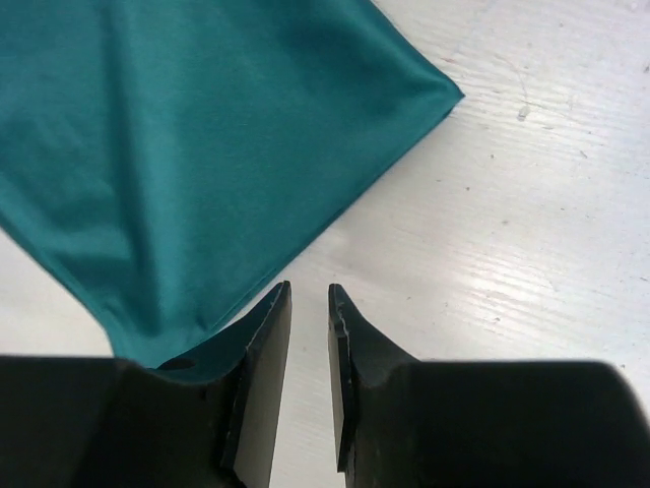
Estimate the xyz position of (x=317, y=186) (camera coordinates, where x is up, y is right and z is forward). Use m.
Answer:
(0.032, -0.004, 0.200)

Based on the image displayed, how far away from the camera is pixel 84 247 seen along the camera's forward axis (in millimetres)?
246

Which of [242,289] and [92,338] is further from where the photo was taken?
[92,338]

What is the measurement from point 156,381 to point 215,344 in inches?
1.92

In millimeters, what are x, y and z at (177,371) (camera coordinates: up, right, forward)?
(-21, -26, 69)

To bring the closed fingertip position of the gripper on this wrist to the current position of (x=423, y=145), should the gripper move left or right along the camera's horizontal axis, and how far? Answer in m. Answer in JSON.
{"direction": "right", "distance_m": 0.052}

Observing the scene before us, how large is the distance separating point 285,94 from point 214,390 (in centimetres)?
16.3

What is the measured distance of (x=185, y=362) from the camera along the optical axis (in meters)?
0.076

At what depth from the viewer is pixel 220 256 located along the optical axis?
22.4cm

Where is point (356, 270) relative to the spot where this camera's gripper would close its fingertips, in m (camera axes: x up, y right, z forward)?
(0.006, 0.023, 0.061)

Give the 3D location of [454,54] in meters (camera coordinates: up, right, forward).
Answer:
(0.086, 0.057, 0.173)

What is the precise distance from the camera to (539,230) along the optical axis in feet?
0.606

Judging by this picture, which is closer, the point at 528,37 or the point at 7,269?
the point at 528,37

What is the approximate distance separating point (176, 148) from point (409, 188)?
126 mm

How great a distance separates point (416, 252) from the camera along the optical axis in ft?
0.659

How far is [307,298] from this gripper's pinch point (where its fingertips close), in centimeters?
7.3

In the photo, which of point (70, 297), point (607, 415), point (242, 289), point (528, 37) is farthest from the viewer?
point (70, 297)

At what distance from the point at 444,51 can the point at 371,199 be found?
0.073 metres

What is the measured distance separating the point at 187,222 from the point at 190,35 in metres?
0.096

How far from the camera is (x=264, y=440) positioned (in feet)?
0.351

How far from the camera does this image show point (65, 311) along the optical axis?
0.266 m

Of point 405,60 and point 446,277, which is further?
point 446,277

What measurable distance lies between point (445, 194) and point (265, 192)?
9.0 centimetres

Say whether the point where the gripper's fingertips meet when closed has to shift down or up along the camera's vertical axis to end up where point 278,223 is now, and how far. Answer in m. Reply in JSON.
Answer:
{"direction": "up", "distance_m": 0.031}

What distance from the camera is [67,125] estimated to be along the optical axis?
225 millimetres

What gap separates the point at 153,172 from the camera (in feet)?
0.725

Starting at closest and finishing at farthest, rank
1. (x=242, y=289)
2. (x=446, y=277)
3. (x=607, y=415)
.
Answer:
(x=607, y=415)
(x=446, y=277)
(x=242, y=289)
